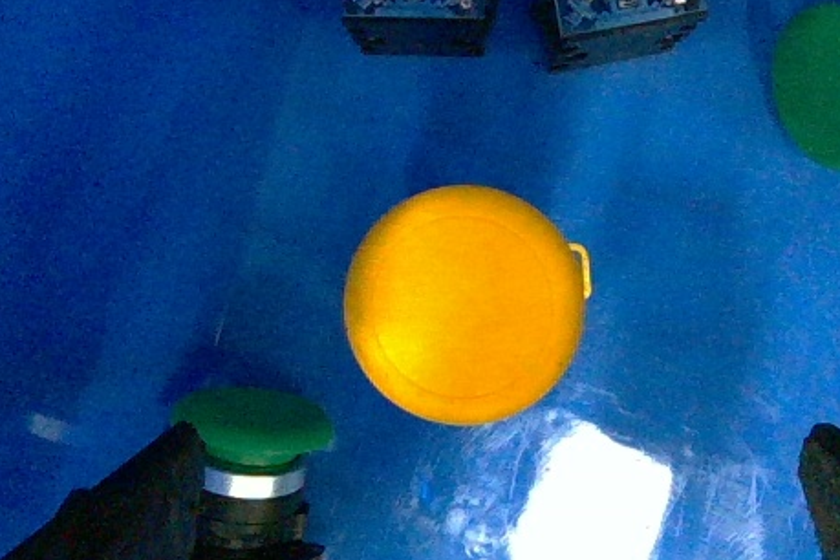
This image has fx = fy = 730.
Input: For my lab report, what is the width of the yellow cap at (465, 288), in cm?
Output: 3.4 centimeters.
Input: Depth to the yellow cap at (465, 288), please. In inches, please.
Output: 4.1 inches.
